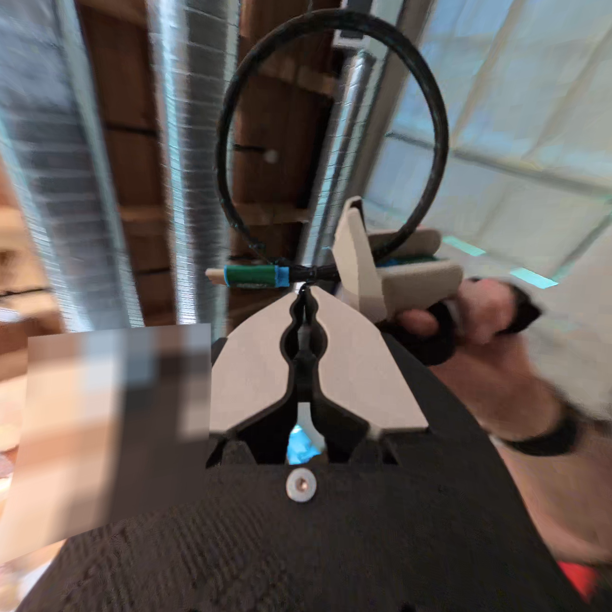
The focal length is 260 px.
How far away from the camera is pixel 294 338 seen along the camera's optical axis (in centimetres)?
10.2

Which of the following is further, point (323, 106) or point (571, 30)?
point (323, 106)

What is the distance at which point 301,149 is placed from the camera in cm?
290.7

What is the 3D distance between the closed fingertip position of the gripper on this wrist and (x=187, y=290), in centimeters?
229.8

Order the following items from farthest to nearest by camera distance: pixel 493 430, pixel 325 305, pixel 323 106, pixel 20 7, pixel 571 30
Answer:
1. pixel 323 106
2. pixel 571 30
3. pixel 20 7
4. pixel 493 430
5. pixel 325 305

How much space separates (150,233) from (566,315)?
11.539ft

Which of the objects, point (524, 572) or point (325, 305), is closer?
point (524, 572)

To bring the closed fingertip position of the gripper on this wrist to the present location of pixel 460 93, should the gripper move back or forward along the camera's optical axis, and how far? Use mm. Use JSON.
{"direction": "forward", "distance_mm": 2135}

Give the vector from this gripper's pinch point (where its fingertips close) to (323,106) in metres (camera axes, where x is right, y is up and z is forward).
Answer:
(0.187, 2.119, 2.597)

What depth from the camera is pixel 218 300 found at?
244.6 cm

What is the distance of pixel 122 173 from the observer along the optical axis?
2.004m

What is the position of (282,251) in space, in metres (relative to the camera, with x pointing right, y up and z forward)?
(-0.334, 0.769, 3.613)

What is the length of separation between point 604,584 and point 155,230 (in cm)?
267.8

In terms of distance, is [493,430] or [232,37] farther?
[232,37]

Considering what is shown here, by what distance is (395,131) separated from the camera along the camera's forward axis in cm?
273.3

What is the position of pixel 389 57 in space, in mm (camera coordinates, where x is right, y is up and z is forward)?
(802, 2396, 2479)

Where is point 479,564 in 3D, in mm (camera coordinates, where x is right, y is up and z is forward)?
(27, -41, 41)

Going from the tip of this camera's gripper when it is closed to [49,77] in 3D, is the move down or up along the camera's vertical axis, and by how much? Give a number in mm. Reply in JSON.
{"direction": "up", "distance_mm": 1006}

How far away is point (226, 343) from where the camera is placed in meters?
0.092

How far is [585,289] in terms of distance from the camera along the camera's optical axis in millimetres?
2000

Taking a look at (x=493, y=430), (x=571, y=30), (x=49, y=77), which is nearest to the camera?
(x=493, y=430)

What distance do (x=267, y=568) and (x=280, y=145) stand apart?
322.5cm

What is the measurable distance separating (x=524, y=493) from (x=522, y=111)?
289.8cm

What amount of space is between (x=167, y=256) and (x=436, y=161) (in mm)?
2951

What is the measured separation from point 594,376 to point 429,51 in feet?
10.059

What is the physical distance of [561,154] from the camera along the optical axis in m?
1.946

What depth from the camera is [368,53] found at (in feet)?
6.474
